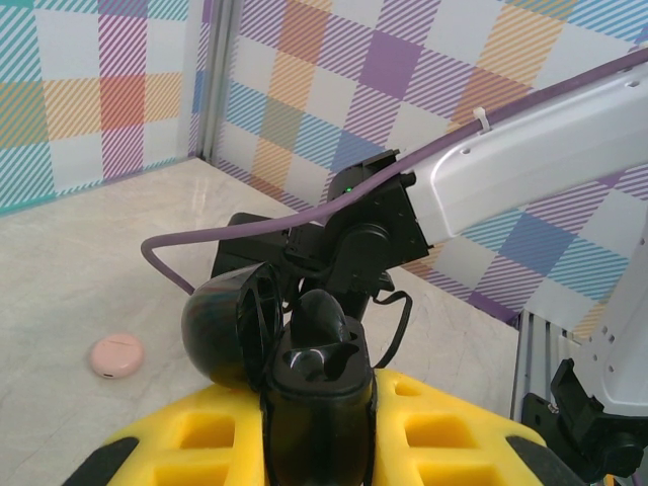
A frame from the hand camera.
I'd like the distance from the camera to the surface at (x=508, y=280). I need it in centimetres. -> 71.5 centimetres
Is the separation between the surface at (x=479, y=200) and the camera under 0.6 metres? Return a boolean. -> true
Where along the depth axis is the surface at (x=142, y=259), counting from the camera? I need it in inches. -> 21.8 inches
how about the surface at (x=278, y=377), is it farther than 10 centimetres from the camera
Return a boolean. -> false
